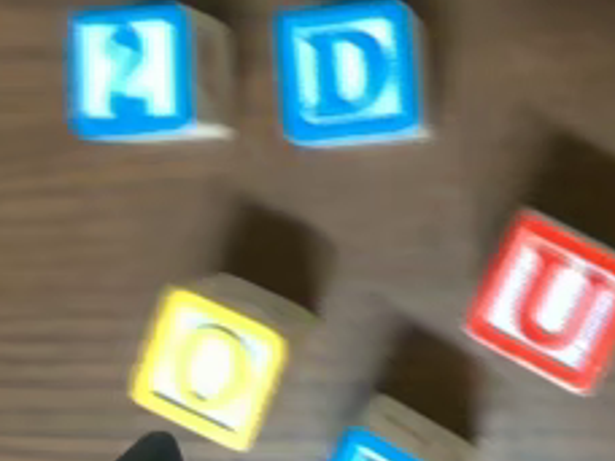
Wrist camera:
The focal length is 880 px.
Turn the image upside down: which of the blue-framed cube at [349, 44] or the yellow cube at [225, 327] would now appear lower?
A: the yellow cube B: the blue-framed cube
B
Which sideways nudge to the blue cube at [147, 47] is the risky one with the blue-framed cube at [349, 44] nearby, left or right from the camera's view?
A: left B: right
B
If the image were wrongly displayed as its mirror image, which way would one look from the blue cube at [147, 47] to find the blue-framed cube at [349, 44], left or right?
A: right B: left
B
